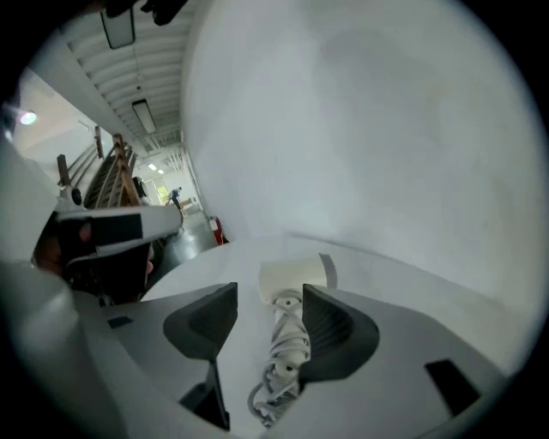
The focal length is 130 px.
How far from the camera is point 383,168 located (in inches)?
6.70

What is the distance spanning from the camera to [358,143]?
18.6 cm

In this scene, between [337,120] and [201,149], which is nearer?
[337,120]

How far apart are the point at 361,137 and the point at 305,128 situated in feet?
0.420

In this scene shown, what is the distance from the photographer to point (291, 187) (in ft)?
1.230

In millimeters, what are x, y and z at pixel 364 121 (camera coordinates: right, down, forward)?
(150, -162, 159)

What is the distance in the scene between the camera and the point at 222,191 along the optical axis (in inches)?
40.74

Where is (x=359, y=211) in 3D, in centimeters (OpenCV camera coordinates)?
(17.3, -1.5, 23.6)

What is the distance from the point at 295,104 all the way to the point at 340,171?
0.189 metres

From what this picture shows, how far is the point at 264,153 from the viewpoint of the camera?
1.342ft

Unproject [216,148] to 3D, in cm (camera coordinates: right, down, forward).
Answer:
(-39.7, -47.9, 77.9)

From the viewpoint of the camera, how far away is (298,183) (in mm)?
347

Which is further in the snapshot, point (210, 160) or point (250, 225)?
point (210, 160)

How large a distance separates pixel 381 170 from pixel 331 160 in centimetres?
10.0

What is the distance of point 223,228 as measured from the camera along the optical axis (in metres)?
1.745

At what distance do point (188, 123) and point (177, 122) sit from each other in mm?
1803

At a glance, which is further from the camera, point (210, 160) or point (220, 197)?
point (220, 197)

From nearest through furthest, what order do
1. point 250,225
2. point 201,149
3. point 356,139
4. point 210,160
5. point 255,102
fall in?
point 356,139, point 255,102, point 250,225, point 210,160, point 201,149

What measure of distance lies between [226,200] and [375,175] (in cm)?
101.5

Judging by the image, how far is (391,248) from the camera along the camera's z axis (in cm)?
20.2

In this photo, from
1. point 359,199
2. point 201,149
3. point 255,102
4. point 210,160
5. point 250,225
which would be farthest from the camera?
point 201,149

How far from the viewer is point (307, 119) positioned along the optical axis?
0.239 meters

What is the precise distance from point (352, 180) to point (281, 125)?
0.232 metres
